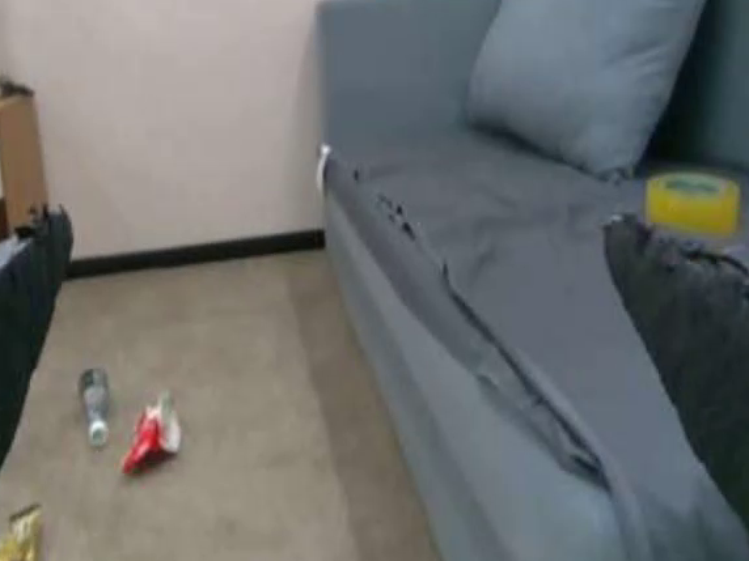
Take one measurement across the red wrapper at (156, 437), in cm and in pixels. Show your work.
True span ~ 8.3 cm
Edges: (134, 429), (179, 446)
Apparent span = sqrt((179 - 134)**2 + (446 - 429)**2) = 48 px
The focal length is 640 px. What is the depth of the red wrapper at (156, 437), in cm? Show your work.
Distance from the camera = focal length * true span / apparent span = 640 * 8.3 / 48 = 110.7 cm
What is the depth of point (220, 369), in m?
1.424
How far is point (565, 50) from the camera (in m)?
1.283
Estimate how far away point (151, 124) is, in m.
1.898
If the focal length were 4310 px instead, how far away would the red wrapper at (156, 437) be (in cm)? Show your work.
Distance from the camera = focal length * true span / apparent span = 4310 * 8.3 / 48 = 745.3 cm
